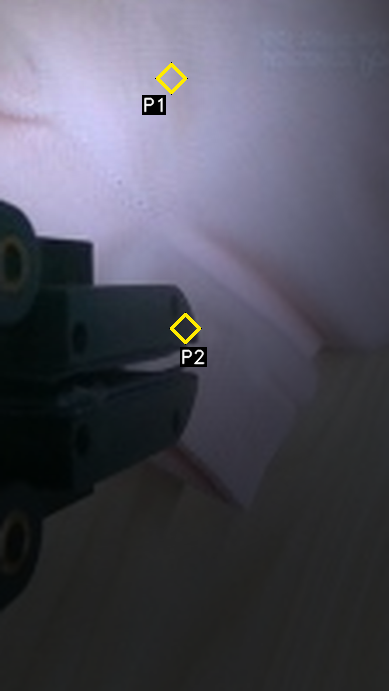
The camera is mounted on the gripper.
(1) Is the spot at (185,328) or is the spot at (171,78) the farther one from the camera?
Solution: the spot at (171,78)
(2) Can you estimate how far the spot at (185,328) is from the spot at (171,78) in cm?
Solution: 5.7 cm
